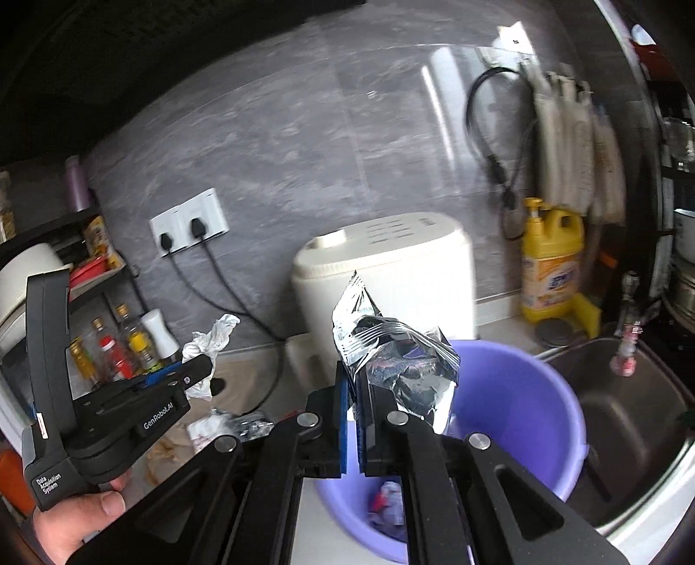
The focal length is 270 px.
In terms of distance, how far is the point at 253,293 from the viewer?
500 millimetres

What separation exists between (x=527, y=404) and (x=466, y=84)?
1.619 ft

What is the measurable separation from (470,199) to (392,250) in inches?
11.30

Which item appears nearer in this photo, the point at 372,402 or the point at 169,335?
the point at 372,402

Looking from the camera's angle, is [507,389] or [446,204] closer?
[507,389]

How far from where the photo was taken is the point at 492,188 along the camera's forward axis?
1.318 feet

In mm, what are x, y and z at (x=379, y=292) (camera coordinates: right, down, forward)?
(29, -5, 239)

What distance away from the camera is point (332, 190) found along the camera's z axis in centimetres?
42.0

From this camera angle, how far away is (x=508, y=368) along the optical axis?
202 mm

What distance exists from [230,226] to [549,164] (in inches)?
23.01

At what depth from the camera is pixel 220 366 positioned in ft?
1.817

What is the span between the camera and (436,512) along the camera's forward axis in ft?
0.133

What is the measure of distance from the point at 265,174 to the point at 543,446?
1.689 feet

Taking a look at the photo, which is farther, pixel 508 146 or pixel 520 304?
pixel 520 304

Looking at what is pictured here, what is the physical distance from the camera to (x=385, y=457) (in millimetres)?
67

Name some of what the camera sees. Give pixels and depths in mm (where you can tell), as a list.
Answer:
- sink (626, 409)
- yellow detergent jug (552, 261): 370 mm
- silver foil snack bag (395, 361): 120 mm
- tissue (213, 339): 198 mm
- bucket (389, 509): 183 mm

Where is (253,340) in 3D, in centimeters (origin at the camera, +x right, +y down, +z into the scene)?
(-20.3, 9.3, 54.6)

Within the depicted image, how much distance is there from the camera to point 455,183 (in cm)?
40.5
